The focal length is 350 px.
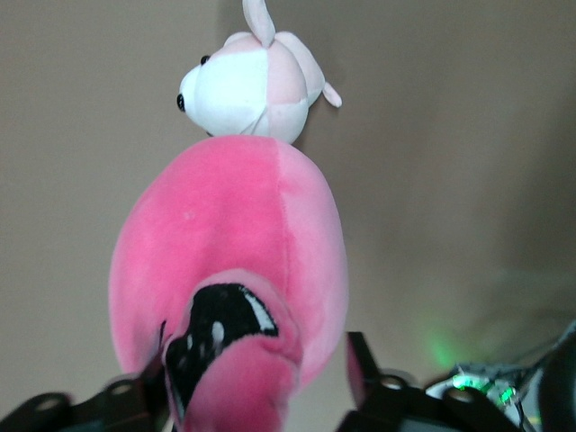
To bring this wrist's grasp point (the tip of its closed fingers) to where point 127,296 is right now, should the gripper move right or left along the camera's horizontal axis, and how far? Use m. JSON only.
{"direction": "left", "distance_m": 0.061}

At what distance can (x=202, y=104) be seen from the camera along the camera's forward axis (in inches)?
11.26

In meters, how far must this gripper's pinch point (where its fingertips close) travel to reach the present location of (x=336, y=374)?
0.590

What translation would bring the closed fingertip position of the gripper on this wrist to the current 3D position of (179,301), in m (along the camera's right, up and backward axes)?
(-0.033, 0.026, 0.025)

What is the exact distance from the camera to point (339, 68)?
423 millimetres

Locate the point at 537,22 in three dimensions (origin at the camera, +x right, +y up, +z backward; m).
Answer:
(0.299, 0.235, -0.418)

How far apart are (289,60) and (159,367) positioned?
0.254 m

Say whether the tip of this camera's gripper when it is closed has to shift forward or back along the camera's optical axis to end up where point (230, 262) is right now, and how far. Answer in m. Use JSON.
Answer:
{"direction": "back", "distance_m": 0.020}

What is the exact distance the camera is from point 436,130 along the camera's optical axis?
0.470m

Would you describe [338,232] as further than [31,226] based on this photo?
No

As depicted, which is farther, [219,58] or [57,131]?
[57,131]

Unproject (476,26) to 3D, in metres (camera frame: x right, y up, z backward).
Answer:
(0.223, 0.229, -0.414)

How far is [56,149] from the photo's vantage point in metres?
0.443

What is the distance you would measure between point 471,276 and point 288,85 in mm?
490

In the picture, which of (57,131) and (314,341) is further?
(57,131)

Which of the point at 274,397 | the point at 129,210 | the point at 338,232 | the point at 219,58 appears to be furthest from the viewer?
the point at 129,210

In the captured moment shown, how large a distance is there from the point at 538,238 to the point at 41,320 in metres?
0.834

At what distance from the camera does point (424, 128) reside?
467 millimetres

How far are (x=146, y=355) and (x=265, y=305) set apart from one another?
0.184 feet

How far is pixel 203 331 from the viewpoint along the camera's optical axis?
0.116 meters

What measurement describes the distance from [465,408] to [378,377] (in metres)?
0.028

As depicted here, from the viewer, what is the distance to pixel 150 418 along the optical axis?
0.296ft

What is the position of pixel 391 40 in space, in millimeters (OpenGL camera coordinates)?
(120, 211, -413)

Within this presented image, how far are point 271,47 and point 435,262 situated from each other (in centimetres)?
44.3

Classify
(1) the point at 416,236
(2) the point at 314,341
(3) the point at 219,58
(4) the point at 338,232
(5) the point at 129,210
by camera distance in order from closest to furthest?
(2) the point at 314,341, (4) the point at 338,232, (3) the point at 219,58, (5) the point at 129,210, (1) the point at 416,236

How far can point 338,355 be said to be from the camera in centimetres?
66.1

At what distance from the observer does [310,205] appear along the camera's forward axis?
0.165 metres
